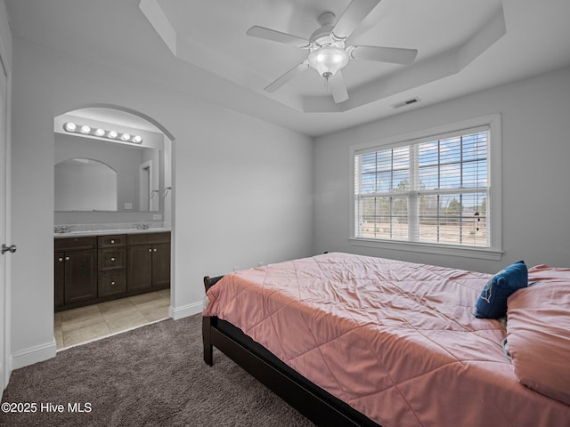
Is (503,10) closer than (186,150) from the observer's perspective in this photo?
Yes

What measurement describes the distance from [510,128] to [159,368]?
3.97 meters

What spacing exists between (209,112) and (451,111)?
2.91m

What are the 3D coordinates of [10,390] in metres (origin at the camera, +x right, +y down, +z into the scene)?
(-1.83, 1.18, 1.77)

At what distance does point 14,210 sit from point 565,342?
3.22 m

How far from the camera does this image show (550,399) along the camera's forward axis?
0.79 metres

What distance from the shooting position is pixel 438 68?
8.75ft

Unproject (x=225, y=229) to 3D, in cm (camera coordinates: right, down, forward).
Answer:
(-77, 21, 345)

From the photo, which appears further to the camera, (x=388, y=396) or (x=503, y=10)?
(x=503, y=10)

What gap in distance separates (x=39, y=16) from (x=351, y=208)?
3795 mm

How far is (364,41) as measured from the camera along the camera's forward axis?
2.41m

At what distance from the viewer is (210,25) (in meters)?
2.20

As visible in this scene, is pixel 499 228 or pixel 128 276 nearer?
pixel 499 228

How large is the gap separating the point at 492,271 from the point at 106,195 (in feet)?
17.3

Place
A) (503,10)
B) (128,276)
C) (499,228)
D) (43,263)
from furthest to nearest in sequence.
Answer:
(128,276)
(499,228)
(43,263)
(503,10)

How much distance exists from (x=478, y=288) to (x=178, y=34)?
10.1 ft

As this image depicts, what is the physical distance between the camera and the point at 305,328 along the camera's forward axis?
4.69ft

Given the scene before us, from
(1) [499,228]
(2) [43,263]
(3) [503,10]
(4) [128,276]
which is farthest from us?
(4) [128,276]

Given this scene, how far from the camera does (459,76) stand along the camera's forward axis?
2.61 m

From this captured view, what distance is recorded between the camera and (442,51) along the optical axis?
2.56 meters

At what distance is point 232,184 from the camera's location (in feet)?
11.5

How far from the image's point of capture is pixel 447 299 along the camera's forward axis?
1.62 metres

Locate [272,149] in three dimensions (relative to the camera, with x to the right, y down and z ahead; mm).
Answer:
(-183, -971, 4035)
